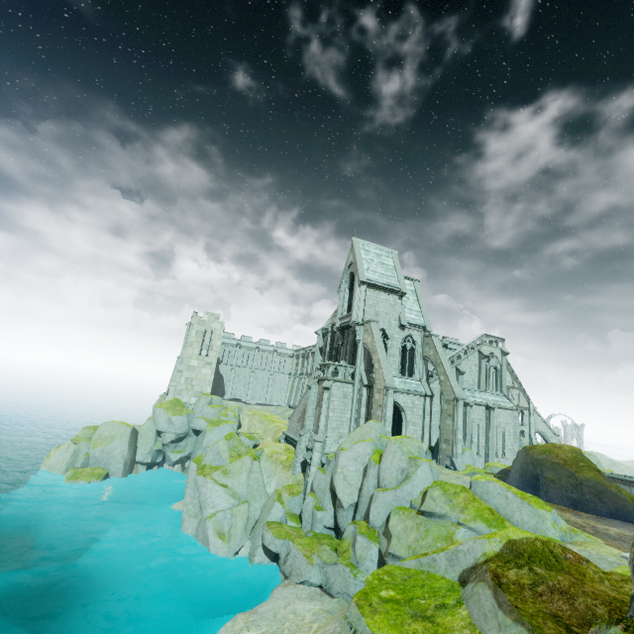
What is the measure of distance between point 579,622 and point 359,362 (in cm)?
2508

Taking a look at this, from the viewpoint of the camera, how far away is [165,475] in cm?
3891

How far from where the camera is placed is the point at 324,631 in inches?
537

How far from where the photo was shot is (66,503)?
31234 mm

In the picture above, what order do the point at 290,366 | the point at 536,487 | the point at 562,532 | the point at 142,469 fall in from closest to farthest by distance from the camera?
the point at 562,532, the point at 536,487, the point at 142,469, the point at 290,366

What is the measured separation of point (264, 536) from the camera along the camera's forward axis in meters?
21.8

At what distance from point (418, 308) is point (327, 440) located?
54.5ft

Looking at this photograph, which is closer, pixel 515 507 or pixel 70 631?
pixel 515 507

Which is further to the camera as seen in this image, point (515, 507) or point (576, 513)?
point (576, 513)

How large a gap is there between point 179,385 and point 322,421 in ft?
84.8

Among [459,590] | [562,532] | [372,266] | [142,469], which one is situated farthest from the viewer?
[142,469]

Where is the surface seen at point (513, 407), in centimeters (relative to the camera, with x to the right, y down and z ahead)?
(2152, 992, 3469)

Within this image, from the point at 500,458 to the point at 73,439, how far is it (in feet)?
159

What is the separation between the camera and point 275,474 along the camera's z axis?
28.5 m

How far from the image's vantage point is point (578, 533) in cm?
1330

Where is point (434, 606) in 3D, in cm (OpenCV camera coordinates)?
(196, 483, 529)

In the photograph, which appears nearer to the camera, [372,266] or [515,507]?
[515,507]

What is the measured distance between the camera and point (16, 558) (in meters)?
28.5

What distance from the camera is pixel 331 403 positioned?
28.2 meters

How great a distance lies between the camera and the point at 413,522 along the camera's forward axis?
51.8 feet

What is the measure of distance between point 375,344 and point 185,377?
30.1m

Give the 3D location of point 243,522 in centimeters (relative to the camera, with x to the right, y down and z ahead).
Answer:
(-563, 1567, 2417)

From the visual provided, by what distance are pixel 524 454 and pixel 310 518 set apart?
51.4 ft
